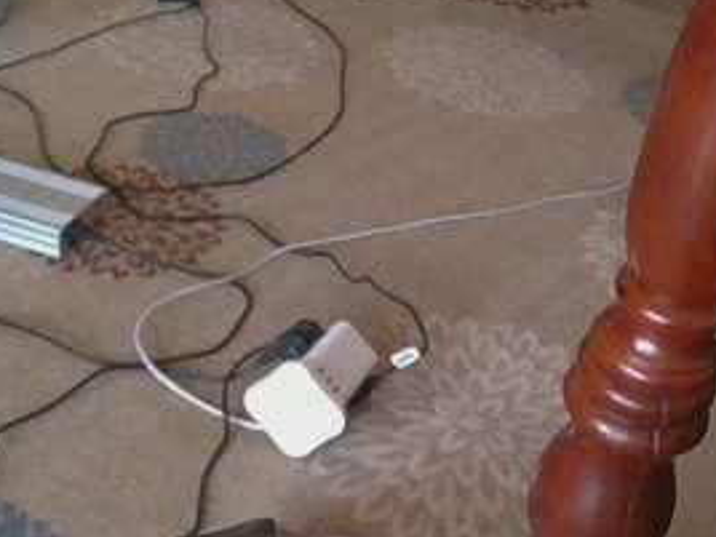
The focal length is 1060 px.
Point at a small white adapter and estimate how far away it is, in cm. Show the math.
Location: (300, 402)
Edge pixels: (295, 362), (346, 427)
Apparent size = √((346 - 295)² + (427 - 362)²) = 83 px
Physical size ≈ 9.6 cm
Distance from the camera = focal length · physical size / apparent size = 1060 · 9.6 / 83 = 122.6 cm
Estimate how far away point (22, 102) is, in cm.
178.9
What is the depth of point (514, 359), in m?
1.476
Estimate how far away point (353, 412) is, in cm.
132.7
